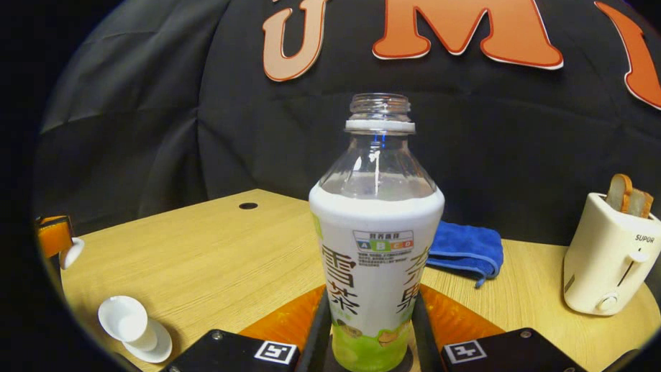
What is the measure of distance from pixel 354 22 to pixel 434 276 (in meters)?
0.637

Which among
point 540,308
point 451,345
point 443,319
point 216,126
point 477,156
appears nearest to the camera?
point 451,345

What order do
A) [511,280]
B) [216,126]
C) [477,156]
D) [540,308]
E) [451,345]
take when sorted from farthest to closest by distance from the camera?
[216,126] → [477,156] → [511,280] → [540,308] → [451,345]

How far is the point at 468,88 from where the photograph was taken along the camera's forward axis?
13.86 inches

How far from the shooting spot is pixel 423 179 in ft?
0.281

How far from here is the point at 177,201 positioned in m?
0.816

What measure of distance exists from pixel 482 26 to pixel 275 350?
574 mm

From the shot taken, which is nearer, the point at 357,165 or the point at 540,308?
the point at 357,165

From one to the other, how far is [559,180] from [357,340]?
0.492 m

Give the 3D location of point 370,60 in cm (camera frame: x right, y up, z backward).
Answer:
(7.8, 32.2, -44.4)

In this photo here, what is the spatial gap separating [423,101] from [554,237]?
0.444m

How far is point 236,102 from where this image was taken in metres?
0.726

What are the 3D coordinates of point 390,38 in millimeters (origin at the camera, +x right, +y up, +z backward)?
(114, 370, -399)

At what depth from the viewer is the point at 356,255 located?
81 mm

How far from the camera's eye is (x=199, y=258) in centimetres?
33.3

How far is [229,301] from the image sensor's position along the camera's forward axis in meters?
0.243

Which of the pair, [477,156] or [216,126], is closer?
[477,156]

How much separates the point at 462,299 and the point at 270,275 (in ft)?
0.879

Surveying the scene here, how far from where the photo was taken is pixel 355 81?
482 millimetres

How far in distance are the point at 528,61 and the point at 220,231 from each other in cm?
72.3

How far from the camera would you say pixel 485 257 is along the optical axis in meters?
0.268

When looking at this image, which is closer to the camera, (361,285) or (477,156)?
(361,285)

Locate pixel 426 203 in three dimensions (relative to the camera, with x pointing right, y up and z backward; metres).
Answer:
(0.034, -0.007, -0.077)
